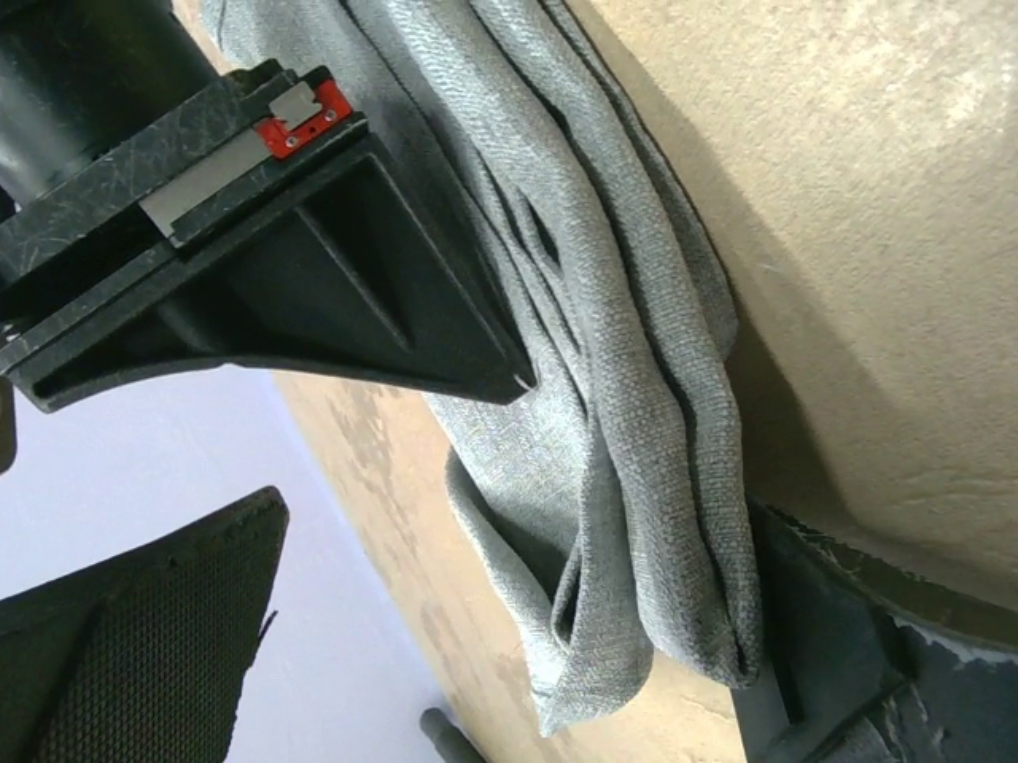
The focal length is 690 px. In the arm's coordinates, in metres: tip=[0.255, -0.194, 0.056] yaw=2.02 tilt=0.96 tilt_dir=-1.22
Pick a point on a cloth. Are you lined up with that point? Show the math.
Cloth: pixel (594, 469)
Spot straight below the gripper: (658, 417)
Gap right in the image: about 0.014 m (measured in the arm's xy plane; from this camera angle, the point appears left of the landing spot)
Gap up in the image: about 0.015 m (measured in the arm's xy plane; from this camera angle, the point appears below the landing spot)
Image right, in the arm's axes = (cos(yaw), sin(yaw)) = (cos(2.02), sin(2.02)) = (-0.434, 0.901)
Image up, in the arm's axes = (-sin(yaw), cos(yaw)) = (-0.901, -0.434)
Move = gap right * image right + gap up * image up = 0.014 * (-0.434, 0.901) + 0.015 * (-0.901, -0.434) = (-0.020, 0.006) m
New position = tip + move = (0.255, -0.194) + (-0.020, 0.006) = (0.235, -0.188) m
Length of the move = sqrt((-0.020)^2 + 0.006^2) = 0.021 m
Lined up (within 0.02 m)? 0.021 >= 0.02, so no
